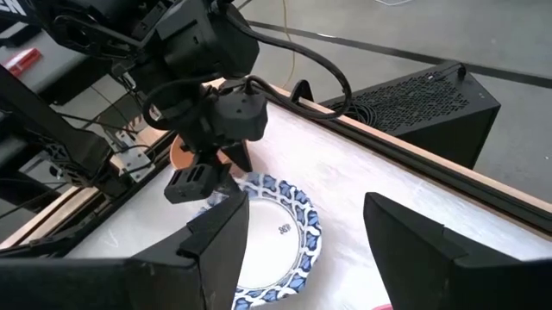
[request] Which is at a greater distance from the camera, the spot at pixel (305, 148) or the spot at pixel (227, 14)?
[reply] the spot at pixel (305, 148)
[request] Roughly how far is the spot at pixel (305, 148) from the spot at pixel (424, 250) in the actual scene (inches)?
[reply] around 18.8 in
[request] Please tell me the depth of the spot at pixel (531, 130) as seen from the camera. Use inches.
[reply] around 52.5 in
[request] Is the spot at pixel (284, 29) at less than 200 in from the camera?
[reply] yes
